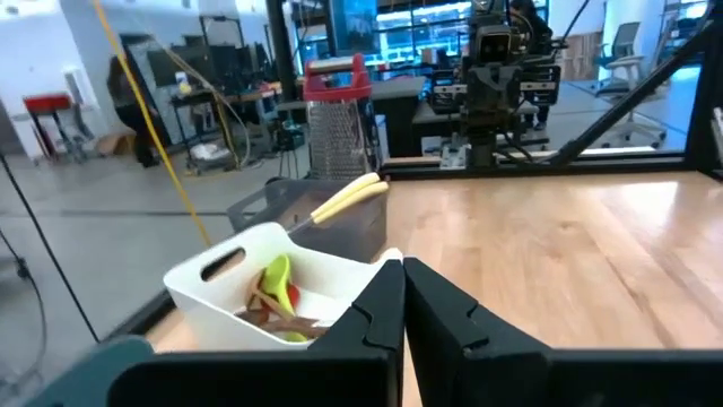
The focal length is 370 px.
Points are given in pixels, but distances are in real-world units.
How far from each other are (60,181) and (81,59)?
163.7cm

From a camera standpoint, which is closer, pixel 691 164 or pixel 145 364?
pixel 145 364

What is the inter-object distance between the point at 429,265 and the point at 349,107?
316 millimetres

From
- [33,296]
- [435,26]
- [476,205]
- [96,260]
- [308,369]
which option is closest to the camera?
[308,369]

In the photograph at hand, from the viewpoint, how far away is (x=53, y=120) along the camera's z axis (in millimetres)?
4658

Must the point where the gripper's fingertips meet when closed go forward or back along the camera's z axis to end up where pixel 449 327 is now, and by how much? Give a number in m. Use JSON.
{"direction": "back", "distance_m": 0.045}

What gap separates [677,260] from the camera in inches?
15.63

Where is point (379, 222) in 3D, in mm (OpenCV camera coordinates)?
(19, 20, 494)

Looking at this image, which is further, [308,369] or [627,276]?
[627,276]

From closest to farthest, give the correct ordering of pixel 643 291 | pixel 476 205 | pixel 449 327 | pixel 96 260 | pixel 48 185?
pixel 449 327, pixel 643 291, pixel 476 205, pixel 96 260, pixel 48 185

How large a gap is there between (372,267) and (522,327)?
0.149 m

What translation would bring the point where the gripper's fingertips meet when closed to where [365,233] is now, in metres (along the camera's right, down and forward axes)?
(-0.009, 0.013, 0.349)

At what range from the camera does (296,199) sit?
584 mm

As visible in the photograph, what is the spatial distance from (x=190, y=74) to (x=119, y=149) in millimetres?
1603

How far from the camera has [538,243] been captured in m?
0.468

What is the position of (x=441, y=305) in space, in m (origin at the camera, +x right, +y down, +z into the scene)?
(0.015, 0.020, 0.074)

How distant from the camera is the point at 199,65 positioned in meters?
4.747

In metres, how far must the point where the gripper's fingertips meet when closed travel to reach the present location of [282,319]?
0.220

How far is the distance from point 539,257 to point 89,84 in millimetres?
6138

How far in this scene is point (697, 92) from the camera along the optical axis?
0.585m

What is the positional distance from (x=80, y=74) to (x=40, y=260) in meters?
3.231

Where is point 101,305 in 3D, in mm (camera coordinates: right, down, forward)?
(-1502, 560, 2064)

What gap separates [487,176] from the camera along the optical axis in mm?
720

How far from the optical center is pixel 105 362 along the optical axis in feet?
0.839

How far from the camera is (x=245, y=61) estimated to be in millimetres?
5101

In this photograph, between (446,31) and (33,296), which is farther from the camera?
(446,31)

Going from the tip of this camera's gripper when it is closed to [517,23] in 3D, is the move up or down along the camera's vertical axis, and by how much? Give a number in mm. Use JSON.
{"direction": "up", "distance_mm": 312}
